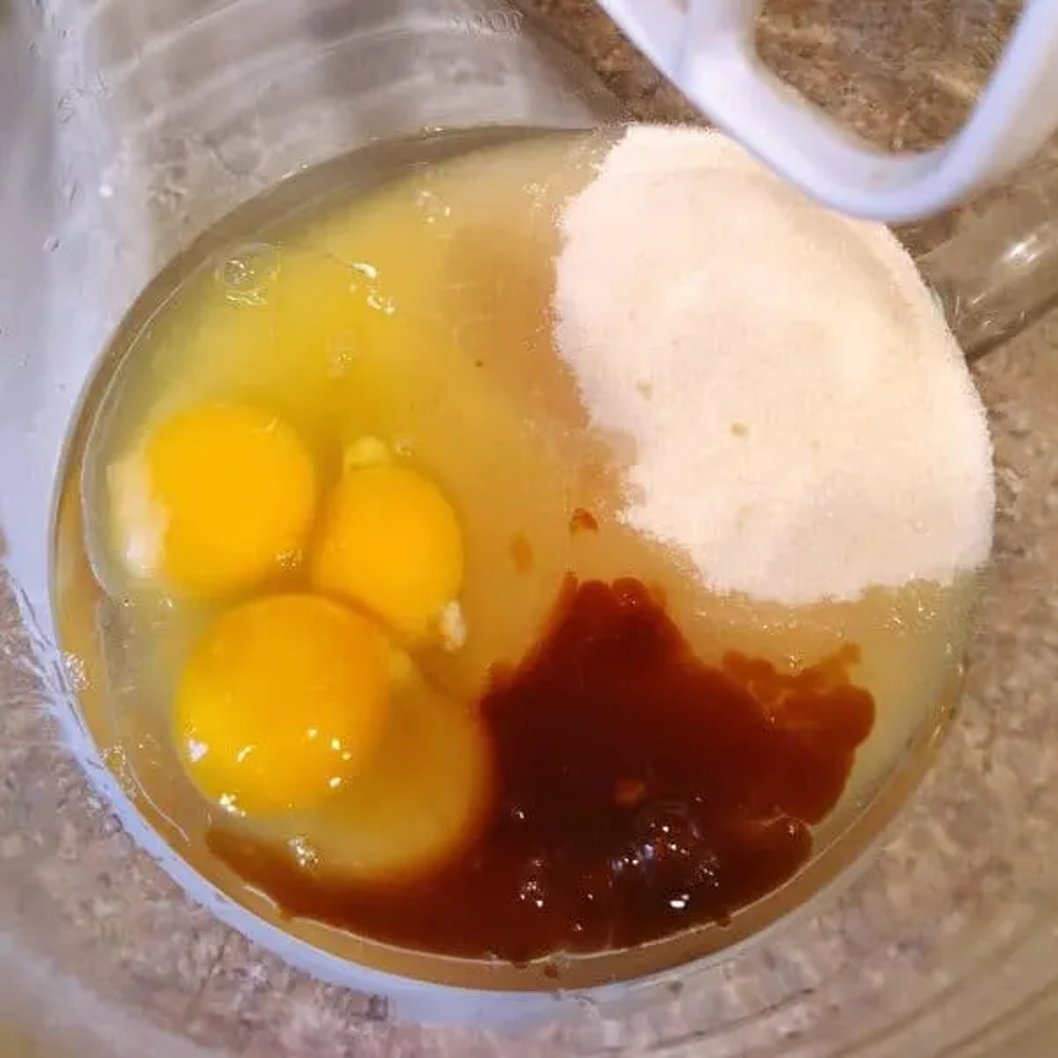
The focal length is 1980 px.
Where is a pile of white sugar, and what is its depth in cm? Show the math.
Position in the image: (767, 378)
Opposite edges: (602, 166), (940, 582)
Apparent span = sqrt((940 - 602)^2 + (582 - 166)^2) = 536 px
Physical span: about 10.0 cm
Distance from the camera = focal length * physical span / apparent span = 1980 * 10.0 / 536 = 36.9 cm
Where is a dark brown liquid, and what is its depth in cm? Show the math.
Position in the image: (612, 796)
Opposite edges: (290, 912), (861, 690)
Apparent span = sqrt((861 - 290)^2 + (912 - 690)^2) = 613 px
Physical span: about 11.1 cm
Distance from the camera = focal length * physical span / apparent span = 1980 * 11.1 / 613 = 35.9 cm
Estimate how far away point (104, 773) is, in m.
0.375
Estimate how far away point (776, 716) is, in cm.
36.0
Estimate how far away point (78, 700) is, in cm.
37.9
